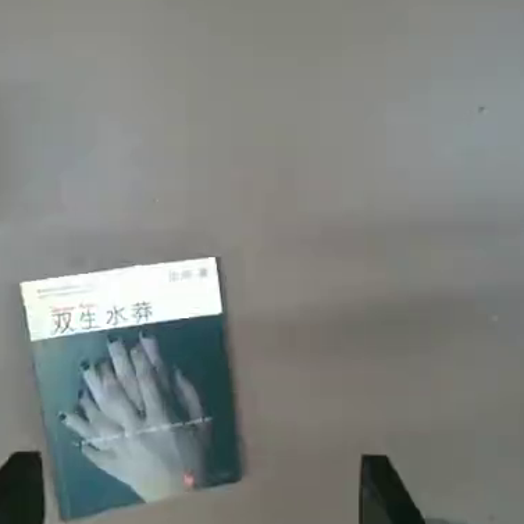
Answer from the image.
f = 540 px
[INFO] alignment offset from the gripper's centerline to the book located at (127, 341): Left 0.089 m; down 0.036 m
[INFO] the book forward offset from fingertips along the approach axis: 0.308 m
